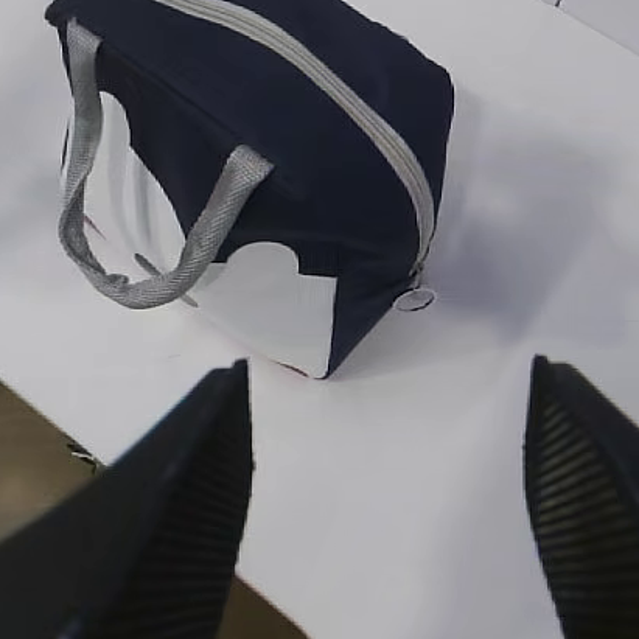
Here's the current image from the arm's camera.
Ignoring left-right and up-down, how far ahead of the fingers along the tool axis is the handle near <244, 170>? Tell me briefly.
Approx. 23.4 cm.
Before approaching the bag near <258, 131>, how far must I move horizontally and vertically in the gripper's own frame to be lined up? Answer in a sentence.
To center the bag near <258, 131> on the tool axis, the gripper moves 5.5 cm left and 2.2 cm down.
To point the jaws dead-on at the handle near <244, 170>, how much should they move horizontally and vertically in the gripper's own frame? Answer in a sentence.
It's 6.1 cm left and 3.8 cm down in the gripper's frame.
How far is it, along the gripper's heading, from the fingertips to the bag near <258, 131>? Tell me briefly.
24.4 cm.
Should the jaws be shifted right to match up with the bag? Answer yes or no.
No
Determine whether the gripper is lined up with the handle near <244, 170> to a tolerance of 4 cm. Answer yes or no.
No
